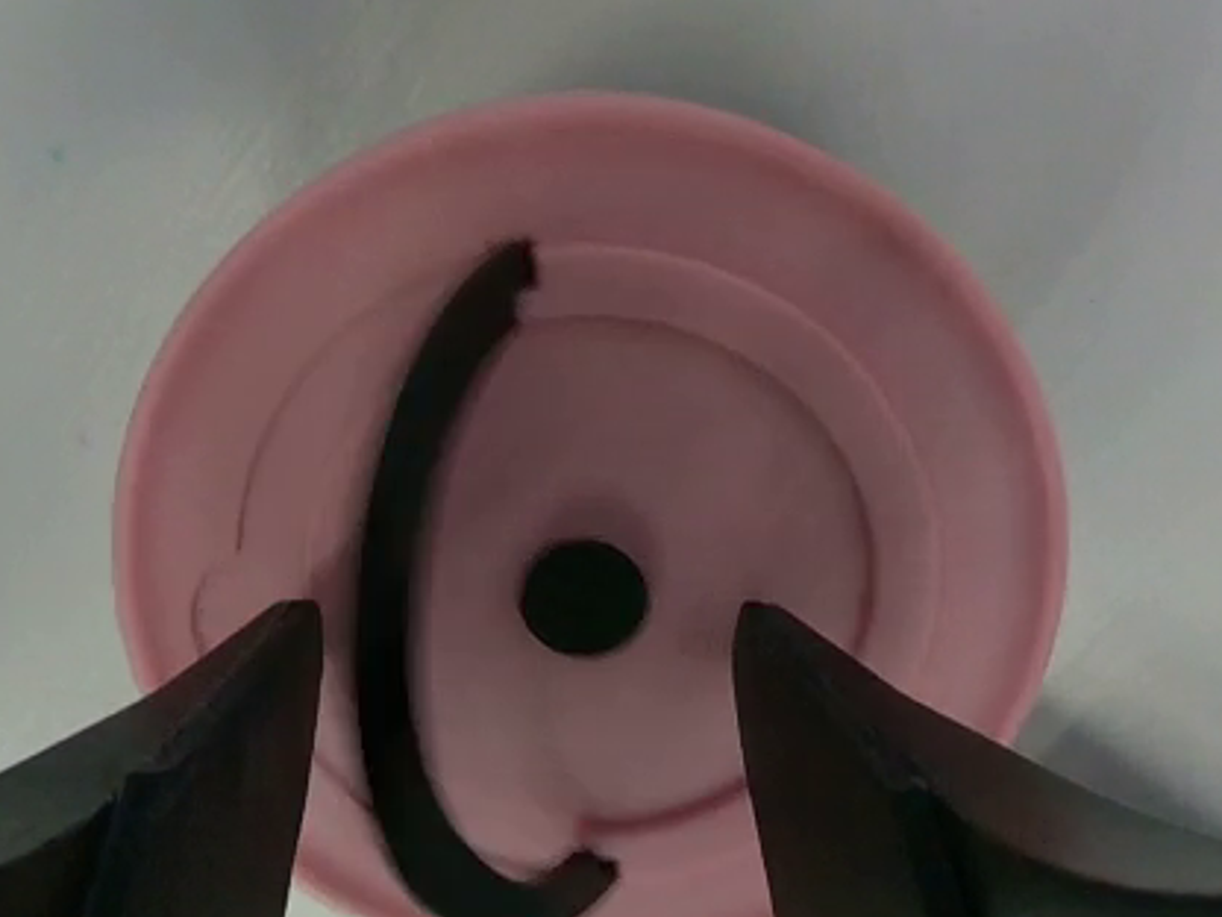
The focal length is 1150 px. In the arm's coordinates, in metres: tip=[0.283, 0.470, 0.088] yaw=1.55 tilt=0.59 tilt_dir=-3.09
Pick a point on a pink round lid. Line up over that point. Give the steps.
Pink round lid: at (756, 392)
Where the gripper would land: (524, 629)
Offset right in the picture ≈ 0.027 m
Offset up in the picture ≈ 0.032 m
Picture right, in the arm's axes = (cos(yaw), sin(yaw)) = (cos(1.55), sin(1.55)) = (0.021, 1.000)
Picture up, in the arm's axes = (-sin(yaw), cos(yaw)) = (-1.000, 0.021)
Move = offset right · picture right + offset up · picture up = 0.027 · (0.021, 1.000) + 0.032 · (-1.000, 0.021) = (-0.031, 0.028) m
New position = tip + move = (0.283, 0.470) + (-0.031, 0.028) = (0.252, 0.498) m
Length of the move = √((-0.031)² + 0.028²) = 0.042 m
Lined up before moving (within 0.02 m)? 0.042 ≥ 0.02, so no
